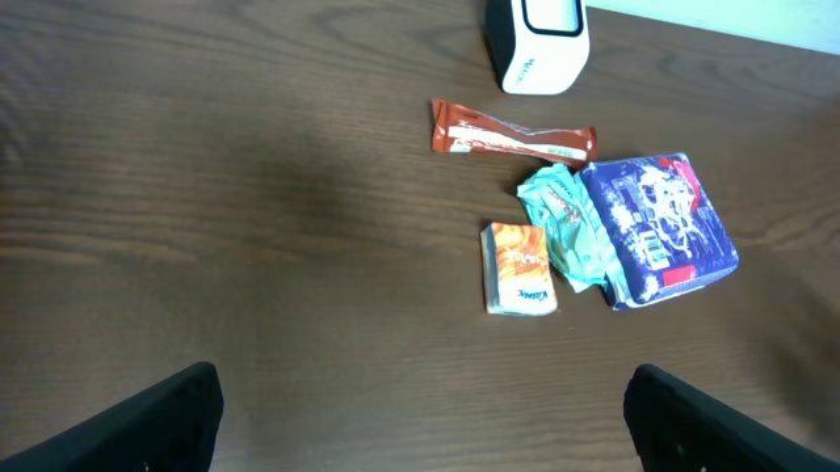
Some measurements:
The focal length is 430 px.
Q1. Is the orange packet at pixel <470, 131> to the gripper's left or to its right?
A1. My answer: right.

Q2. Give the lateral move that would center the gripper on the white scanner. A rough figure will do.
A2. 106 mm to the right or so.

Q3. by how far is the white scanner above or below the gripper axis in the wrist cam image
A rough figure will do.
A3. Looks like 73 mm up.

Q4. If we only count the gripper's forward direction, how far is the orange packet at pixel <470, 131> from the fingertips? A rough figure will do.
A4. The orange packet at pixel <470, 131> is 326 mm ahead.

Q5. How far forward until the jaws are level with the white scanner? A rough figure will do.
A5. It's 385 mm.

